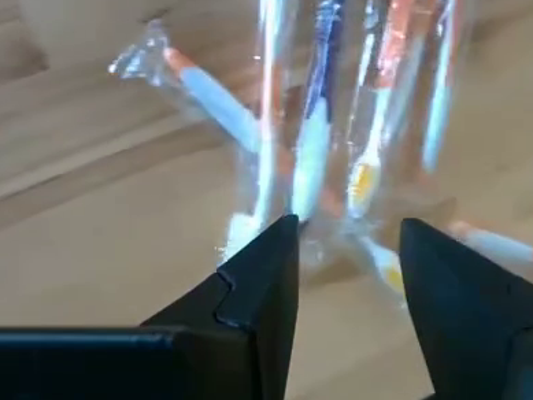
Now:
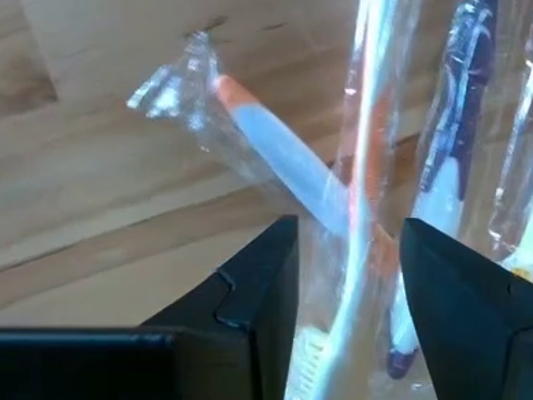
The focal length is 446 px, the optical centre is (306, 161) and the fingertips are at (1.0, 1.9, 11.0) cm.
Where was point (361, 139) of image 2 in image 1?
[266, 89]
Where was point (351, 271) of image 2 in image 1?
[264, 173]
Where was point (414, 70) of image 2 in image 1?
[296, 43]
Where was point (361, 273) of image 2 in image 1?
[270, 173]
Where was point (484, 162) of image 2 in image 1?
[341, 98]
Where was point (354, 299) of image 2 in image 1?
[268, 191]
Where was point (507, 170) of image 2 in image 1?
[356, 103]
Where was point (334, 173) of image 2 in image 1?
[250, 112]
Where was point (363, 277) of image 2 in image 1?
[272, 176]
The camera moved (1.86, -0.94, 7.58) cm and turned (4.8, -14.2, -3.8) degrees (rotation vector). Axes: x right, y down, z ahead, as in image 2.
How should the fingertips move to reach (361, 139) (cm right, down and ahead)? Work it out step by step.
Same point in image 1: (266, 89)
Lens distortion: small
Corrected for the turn = (266, 89) rotated by (-4.8, 14.2, 3.8) degrees = (381, 128)
Disparity in x = 381 − 361 = 20 px
Pixels from centre = 381 − 306 = 75 px
Depth = (focal length × move right − pixels from centre × move ahead) / disparity = (446 × 1.86 − 75 × 7.58) / 20 = (829.56 − 568.5) / 20 = 261.06 / 20 = 13.1 cm
Right of the camera = (x − centre x) × depth / focal length = (361 − 306) × 13.1 / 446 = 1.6 cm
Down from the camera = (y − centre y) × depth / focal length = (139 − 161) × 13.1 / 446 = -0.6 cm
From the fingertips = (right, down, depth) − fingertips = (1.6, -0.6, 13.1) − (1.0, 1.9, 11.0) = (0.6, -2.5, 2.1) cm
Between the fingers? no
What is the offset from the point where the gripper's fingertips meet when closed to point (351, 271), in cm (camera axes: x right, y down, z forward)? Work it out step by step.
Same point in image 1: (264, 173)
Lens distortion: small
Corrected for the turn = (264, 173) rotated by (-4.8, 14.2, 3.8) degrees = (373, 212)
Disparity in y = 212 − 271 = -59 px
Pixels from centre = 212 − 161 = 51 px
Depth = (focal length × move down − pixels from centre × move ahead) / disparity = (446 × (-0.94) − 51 × 7.58) / (-59) = (-419.24 − 386.58) / (-59) = -805.82 / (-59) = 13.7 cm
Right of the camera = (x − centre x) × depth / focal length = (351 − 306) × 13.7 / 446 = 1.4 cm
Down from the camera = (y − centre y) × depth / focal length = (271 − 161) × 13.7 / 446 = 3.4 cm
From the fingertips = (right, down, depth) − fingertips = (1.4, 3.4, 13.7) − (1.0, 1.9, 11.0) = (0.4, 1.5, 2.7) cm
Between the fingers? no
